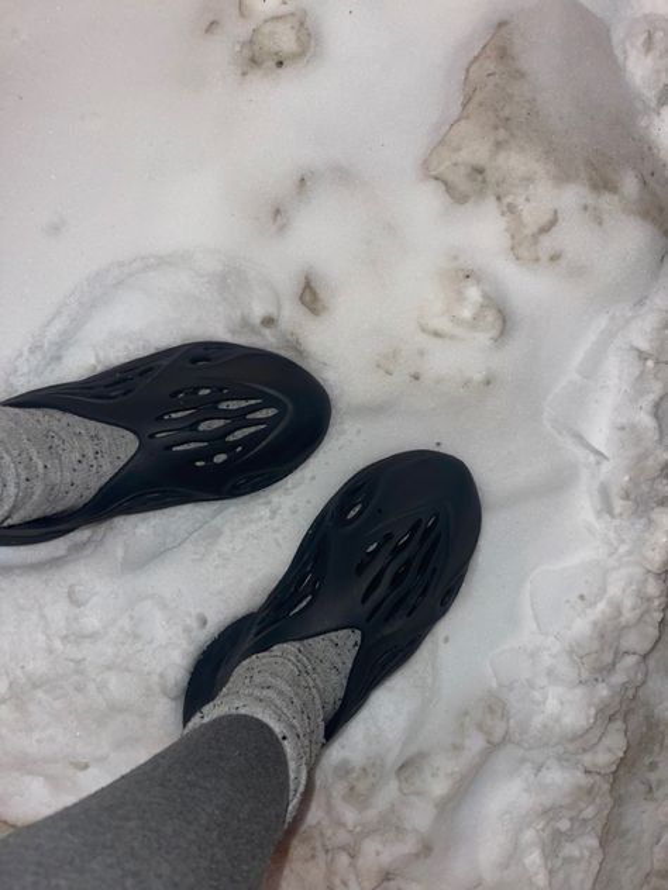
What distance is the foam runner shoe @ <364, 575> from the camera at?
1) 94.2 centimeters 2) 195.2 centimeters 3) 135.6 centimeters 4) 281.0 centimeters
1
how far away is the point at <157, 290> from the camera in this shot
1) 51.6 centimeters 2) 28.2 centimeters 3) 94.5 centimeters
3
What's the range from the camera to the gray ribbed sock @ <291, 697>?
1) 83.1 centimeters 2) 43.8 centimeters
1
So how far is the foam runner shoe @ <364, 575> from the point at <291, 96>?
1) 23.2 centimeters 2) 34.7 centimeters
2
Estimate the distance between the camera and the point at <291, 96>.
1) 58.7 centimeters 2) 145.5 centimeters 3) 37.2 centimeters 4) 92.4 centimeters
4
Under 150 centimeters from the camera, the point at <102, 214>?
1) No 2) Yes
2
